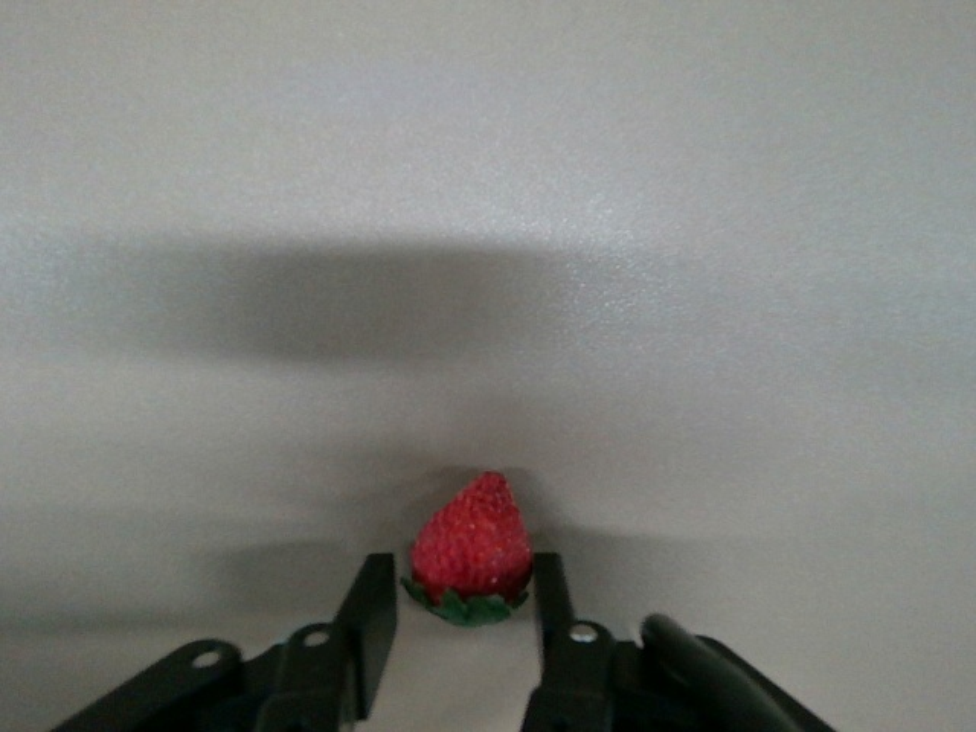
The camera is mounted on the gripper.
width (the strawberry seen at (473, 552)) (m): 0.033
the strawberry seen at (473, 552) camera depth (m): 0.143
